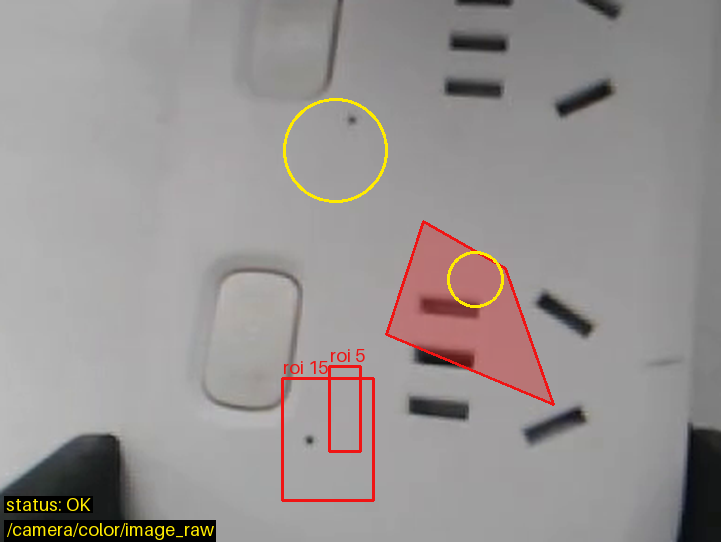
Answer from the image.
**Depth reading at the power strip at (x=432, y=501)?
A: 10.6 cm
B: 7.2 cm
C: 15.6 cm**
A: 10.6 cm

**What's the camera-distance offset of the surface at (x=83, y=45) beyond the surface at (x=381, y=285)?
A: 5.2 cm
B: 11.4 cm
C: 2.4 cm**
A: 5.2 cm

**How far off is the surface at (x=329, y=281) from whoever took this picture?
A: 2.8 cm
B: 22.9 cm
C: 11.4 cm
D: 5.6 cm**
C: 11.4 cm

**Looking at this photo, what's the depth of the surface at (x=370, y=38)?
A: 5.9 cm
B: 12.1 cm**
B: 12.1 cm

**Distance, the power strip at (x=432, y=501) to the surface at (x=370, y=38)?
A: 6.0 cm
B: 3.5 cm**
A: 6.0 cm

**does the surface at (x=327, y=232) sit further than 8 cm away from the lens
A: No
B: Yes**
B: Yes

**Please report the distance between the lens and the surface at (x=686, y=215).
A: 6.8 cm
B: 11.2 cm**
B: 11.2 cm

